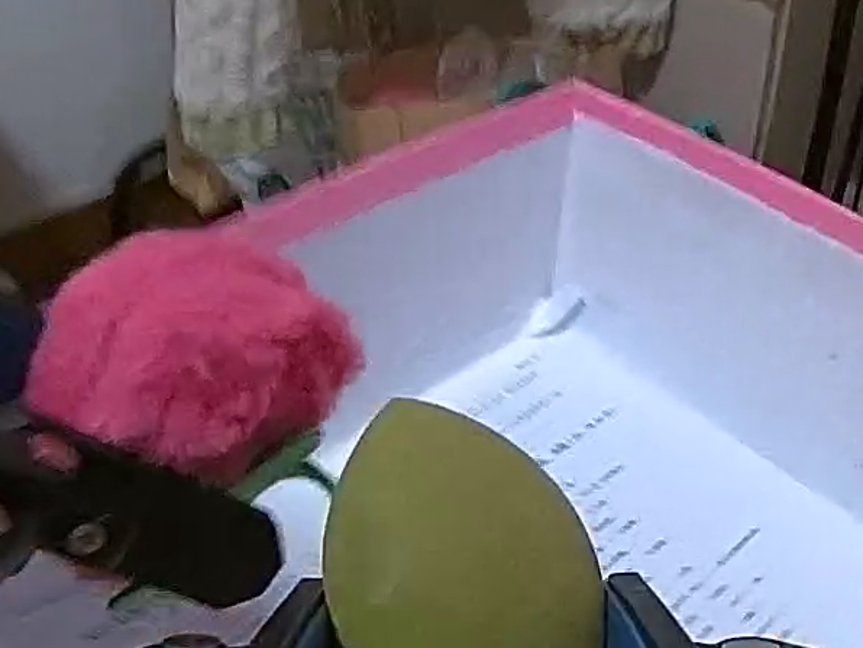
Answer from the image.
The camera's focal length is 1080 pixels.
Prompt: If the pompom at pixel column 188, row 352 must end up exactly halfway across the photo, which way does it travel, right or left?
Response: right

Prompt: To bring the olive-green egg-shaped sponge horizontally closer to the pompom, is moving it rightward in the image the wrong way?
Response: yes

